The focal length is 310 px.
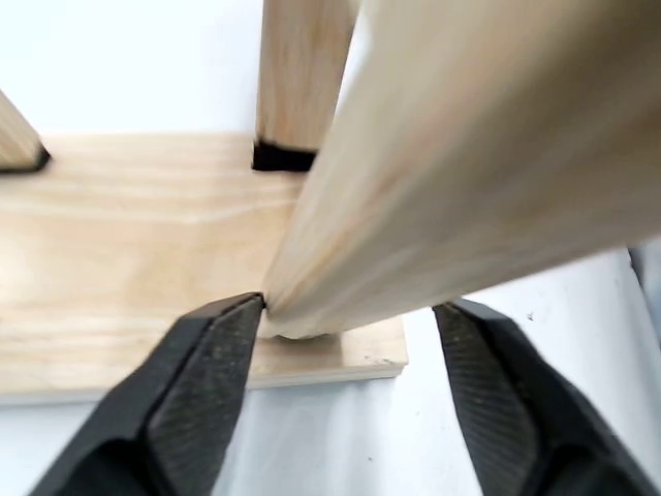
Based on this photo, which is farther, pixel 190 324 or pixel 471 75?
pixel 190 324

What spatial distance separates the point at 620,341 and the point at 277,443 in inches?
7.45

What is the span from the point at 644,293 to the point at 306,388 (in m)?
0.207

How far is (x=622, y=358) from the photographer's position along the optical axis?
0.169 meters

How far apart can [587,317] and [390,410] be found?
0.422 feet

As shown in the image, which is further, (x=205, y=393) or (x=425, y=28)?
(x=205, y=393)

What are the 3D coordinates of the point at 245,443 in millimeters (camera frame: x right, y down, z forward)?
(-38, 69, 126)

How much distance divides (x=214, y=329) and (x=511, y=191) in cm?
6.2

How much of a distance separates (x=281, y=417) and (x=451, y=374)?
79 mm

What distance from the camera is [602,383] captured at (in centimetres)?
16.1

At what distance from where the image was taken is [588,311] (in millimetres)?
179

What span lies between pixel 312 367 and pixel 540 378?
93 mm

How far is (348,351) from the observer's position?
0.455 feet

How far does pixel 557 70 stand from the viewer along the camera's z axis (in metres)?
0.033

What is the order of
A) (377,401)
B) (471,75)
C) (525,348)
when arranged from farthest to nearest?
(377,401)
(525,348)
(471,75)

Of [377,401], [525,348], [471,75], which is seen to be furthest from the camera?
[377,401]

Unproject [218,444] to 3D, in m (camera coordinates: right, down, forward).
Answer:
(-0.027, 0.038, 0.070)

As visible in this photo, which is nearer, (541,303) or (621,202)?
(621,202)

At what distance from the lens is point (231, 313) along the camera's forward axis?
7.7 cm

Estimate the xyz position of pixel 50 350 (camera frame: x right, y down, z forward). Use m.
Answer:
(-0.112, 0.030, 0.120)

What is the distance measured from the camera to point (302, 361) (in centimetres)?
13.5

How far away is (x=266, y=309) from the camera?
0.110 m

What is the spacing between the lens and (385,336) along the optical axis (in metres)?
0.143
